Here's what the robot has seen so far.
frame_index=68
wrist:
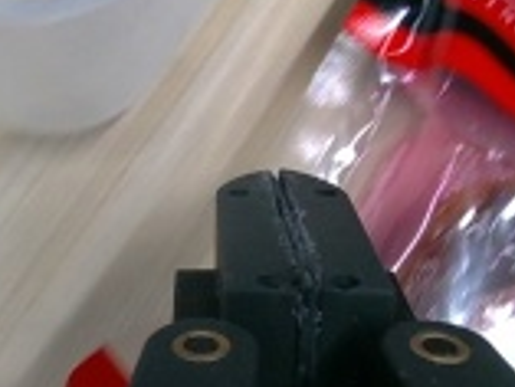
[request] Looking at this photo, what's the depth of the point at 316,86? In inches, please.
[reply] From the lens, the point at 316,86 is about 5.8 inches away.
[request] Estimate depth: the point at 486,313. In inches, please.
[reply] Relative to the camera, the point at 486,313 sits at a depth of 4.6 inches.
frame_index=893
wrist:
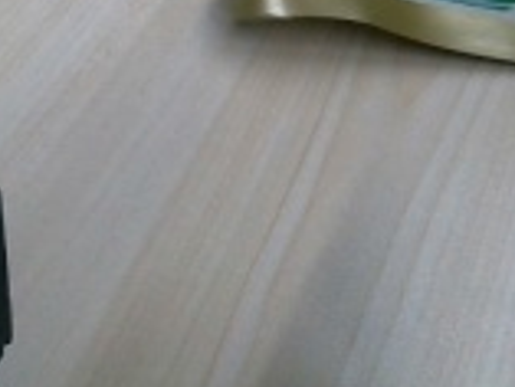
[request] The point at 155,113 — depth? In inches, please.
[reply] The z-distance from the camera to the point at 155,113 is 6.1 inches.
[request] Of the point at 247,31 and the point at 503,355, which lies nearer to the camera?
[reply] When the point at 247,31 and the point at 503,355 are compared by distance to the camera, the closer is the point at 503,355.
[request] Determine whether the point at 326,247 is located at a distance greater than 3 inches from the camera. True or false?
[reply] True.
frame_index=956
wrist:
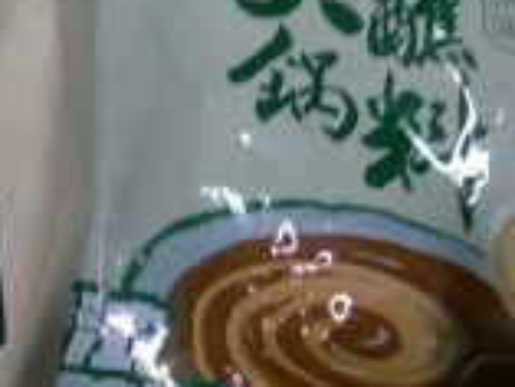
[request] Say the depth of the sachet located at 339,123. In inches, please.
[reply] From the lens, the sachet located at 339,123 is about 4.8 inches away.
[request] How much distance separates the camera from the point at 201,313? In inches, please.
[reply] In this image, the depth of the point at 201,313 is roughly 3.9 inches.
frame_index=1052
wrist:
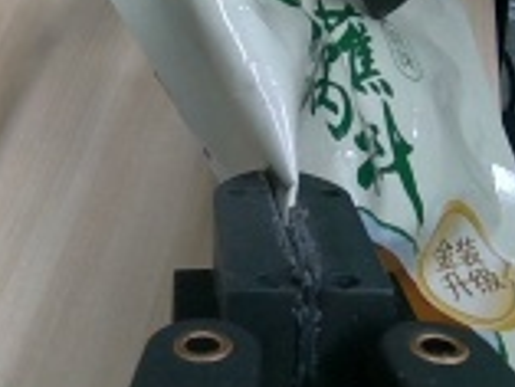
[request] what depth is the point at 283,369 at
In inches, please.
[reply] The camera is separated from the point at 283,369 by 3.0 inches.
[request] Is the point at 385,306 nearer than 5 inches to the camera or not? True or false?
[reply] True.
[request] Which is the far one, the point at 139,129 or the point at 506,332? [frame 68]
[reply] Looking at the point at 139,129 and the point at 506,332, the one further back is the point at 139,129.
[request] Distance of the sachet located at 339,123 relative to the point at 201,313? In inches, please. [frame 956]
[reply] A straight line from the point at 201,313 to the sachet located at 339,123 would be 1.7 inches long.
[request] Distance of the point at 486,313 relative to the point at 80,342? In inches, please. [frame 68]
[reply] The 3D distance between the point at 80,342 and the point at 486,313 comes to 2.7 inches.
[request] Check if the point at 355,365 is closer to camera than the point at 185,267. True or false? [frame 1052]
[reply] True.
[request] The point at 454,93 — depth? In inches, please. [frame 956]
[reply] The camera is separated from the point at 454,93 by 5.1 inches.
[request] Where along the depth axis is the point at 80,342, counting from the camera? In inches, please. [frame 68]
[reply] Seen from the camera, the point at 80,342 lies at a depth of 4.8 inches.
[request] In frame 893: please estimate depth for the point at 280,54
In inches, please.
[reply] The camera depth at the point at 280,54 is 6.6 inches.
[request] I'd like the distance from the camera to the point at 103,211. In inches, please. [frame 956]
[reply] Relative to the camera, the point at 103,211 sits at a depth of 4.3 inches.
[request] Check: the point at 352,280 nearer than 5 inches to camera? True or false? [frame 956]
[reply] True.
